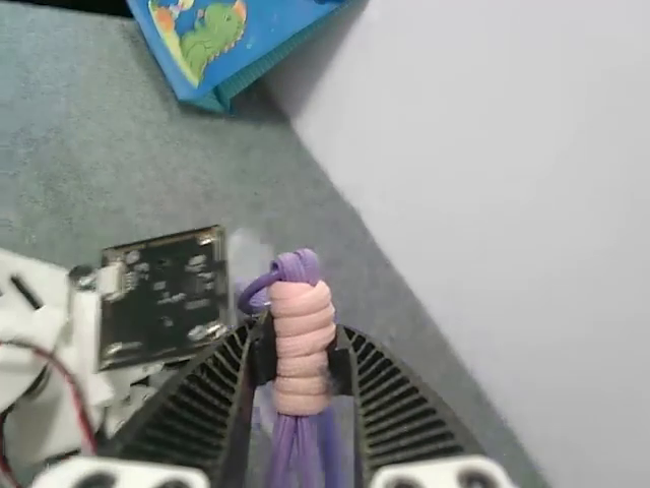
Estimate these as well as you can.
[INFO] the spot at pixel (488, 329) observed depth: 0.517 metres
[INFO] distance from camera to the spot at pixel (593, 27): 0.394 metres
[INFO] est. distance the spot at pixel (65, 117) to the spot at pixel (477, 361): 0.517 metres
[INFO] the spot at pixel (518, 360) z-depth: 0.500 metres
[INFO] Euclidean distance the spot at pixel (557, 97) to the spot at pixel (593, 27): 0.061 metres
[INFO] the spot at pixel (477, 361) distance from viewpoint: 0.534 metres
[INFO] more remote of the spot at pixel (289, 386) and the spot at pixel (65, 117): the spot at pixel (65, 117)
